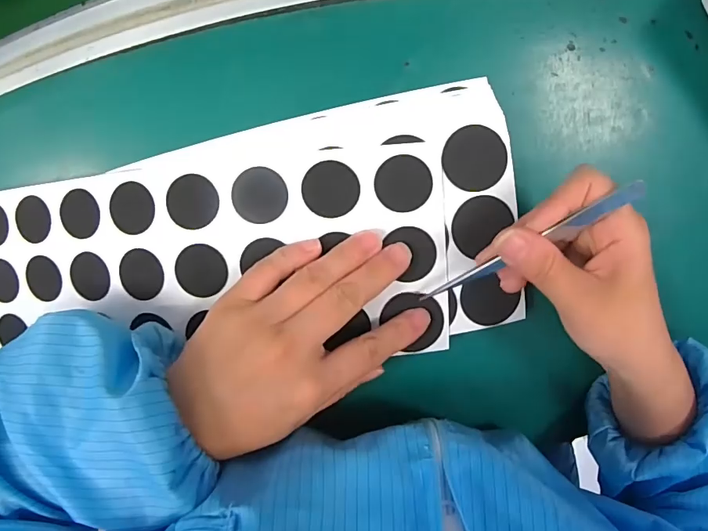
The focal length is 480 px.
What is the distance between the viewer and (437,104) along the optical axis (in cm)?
24.2

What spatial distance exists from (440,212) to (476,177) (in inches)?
1.04

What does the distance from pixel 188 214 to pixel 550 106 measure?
21.1cm

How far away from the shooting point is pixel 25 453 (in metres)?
0.187

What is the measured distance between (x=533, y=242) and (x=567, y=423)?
17.5 cm

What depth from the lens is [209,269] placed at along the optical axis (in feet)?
0.833

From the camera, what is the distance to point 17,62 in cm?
24.3

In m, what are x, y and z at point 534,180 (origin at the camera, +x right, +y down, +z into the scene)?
(0.103, -0.047, 0.257)

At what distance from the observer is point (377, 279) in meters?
0.239

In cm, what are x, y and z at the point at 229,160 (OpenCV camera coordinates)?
(-6.6, -5.5, 24.3)

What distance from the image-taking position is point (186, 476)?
0.193 metres

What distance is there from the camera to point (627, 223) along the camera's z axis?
0.194 m

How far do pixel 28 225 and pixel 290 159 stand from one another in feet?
0.570

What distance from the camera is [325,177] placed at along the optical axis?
24.3 cm

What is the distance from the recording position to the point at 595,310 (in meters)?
0.201

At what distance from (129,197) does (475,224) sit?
0.623ft

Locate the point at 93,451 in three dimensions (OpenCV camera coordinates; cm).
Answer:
(-12.1, 9.0, 19.0)

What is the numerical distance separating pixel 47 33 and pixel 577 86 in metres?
0.336
